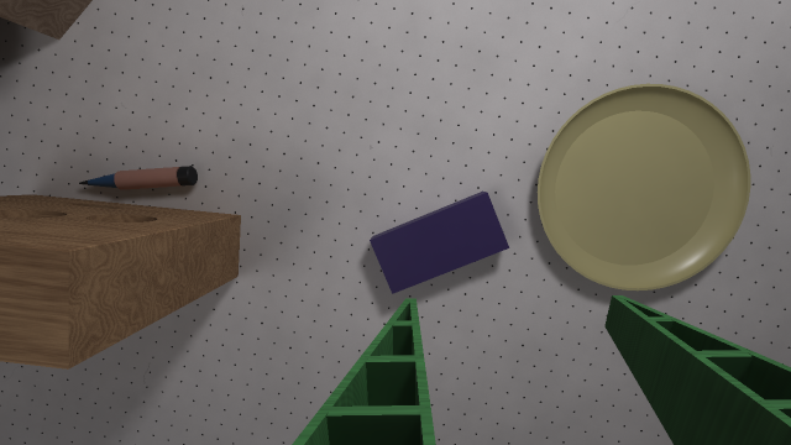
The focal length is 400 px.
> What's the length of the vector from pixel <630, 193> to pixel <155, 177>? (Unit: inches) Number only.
13.8
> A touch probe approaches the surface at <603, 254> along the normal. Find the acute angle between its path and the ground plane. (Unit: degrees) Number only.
89
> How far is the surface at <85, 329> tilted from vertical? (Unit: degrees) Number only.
0
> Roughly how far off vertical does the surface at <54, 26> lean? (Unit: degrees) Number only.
0
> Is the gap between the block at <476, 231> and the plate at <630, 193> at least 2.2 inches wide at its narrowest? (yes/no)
No.
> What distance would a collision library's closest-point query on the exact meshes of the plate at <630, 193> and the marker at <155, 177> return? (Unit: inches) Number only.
10.0
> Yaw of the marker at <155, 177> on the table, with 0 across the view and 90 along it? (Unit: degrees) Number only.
4
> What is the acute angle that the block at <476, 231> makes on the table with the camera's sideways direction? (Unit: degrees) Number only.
23
